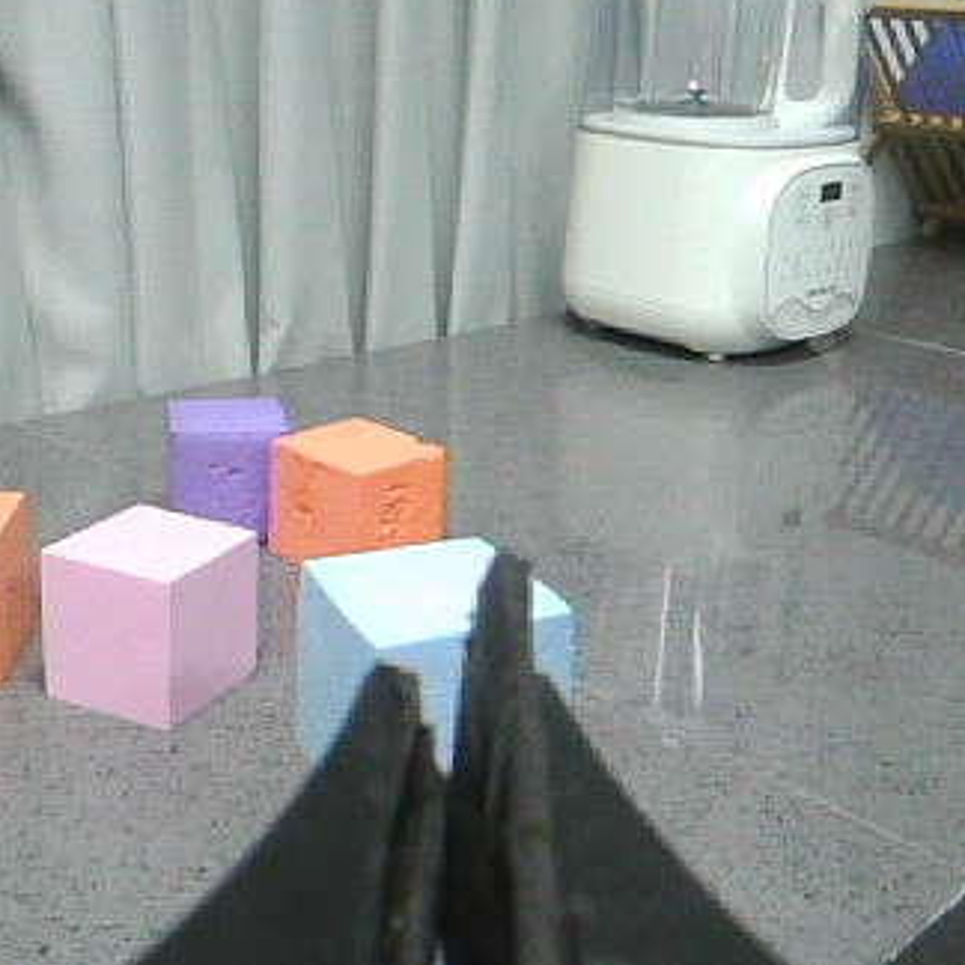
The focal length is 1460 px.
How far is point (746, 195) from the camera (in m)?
1.077
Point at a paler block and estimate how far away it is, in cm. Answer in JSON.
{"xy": [150, 597], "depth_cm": 54.2}
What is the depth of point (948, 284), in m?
1.446
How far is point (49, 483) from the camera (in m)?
0.804
